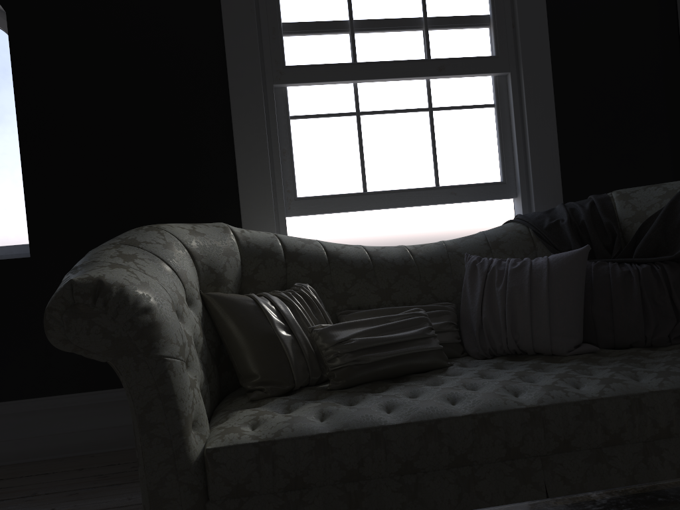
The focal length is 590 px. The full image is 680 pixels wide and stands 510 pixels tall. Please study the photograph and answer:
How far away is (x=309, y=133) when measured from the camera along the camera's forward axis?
3.32m

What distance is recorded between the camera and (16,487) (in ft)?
8.96

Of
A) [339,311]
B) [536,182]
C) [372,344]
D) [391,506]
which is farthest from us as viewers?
[536,182]

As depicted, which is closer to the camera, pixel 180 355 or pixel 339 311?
pixel 180 355

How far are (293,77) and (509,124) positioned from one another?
128cm

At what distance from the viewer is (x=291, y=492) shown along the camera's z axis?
1.71m

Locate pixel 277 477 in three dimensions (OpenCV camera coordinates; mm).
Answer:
(-180, 605, 1693)

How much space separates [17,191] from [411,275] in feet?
7.85

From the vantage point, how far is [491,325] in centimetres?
245

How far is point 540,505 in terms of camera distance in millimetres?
796

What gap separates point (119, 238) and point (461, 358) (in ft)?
4.70

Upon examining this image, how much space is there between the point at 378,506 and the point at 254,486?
1.20ft

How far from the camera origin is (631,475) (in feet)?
5.95

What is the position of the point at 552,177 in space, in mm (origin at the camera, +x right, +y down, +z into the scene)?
(1224, -514, 3396)

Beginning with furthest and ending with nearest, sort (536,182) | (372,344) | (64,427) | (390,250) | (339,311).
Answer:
(536,182)
(64,427)
(390,250)
(339,311)
(372,344)

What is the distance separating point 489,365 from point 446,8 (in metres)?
2.15

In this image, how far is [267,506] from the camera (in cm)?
169

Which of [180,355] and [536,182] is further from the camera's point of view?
[536,182]

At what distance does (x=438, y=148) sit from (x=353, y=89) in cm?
59

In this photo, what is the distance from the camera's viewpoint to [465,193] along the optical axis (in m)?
3.41

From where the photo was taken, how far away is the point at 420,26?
3349 mm

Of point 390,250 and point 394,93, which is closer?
point 390,250

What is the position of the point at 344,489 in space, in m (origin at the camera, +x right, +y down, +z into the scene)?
(0.01, 0.65, 1.72)
